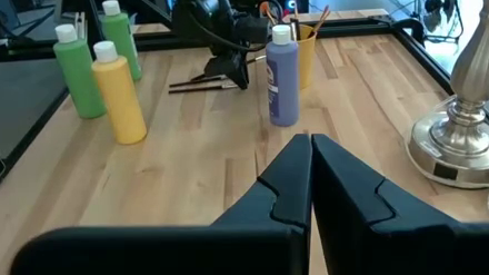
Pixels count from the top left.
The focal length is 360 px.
<question>How wide is the purple bottle at (282, 59) where the fingers would close on it? (Unit: centimeters)</question>
<answer>I'd estimate 4.6 cm.</answer>
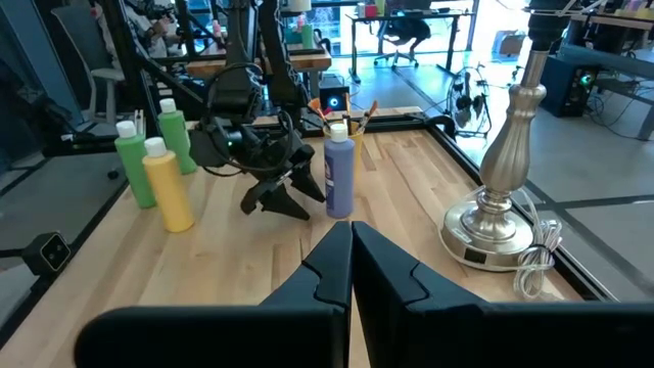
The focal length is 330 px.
<question>How wide is the yellow paint bottle at (159, 163) where the fingers would close on it? (Unit: centimeters)</question>
<answer>I'd estimate 4.6 cm.</answer>
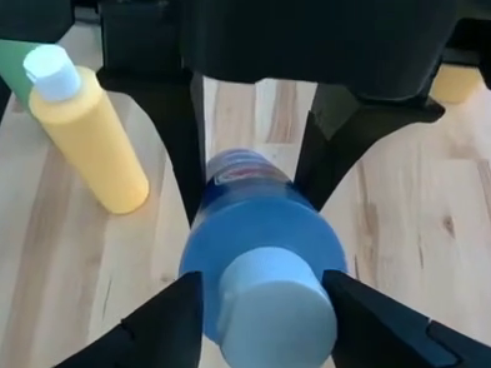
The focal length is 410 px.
<question>How wide is the yellow bottle at (69, 100) where the fingers would close on it? (Unit: centimeters)</question>
<answer>I'd estimate 4.7 cm.</answer>
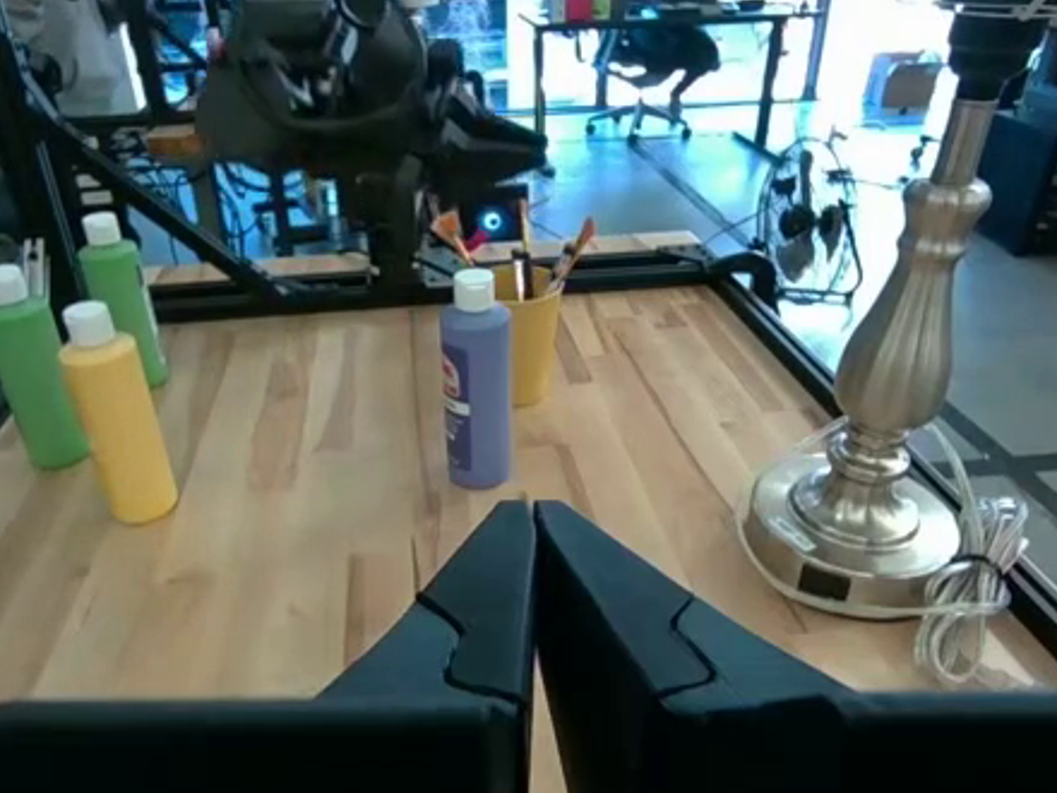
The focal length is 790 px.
<question>How wide is the blue bottle at (472, 320) where the fingers would close on it? (Unit: centimeters)</question>
<answer>I'd estimate 4.6 cm.</answer>
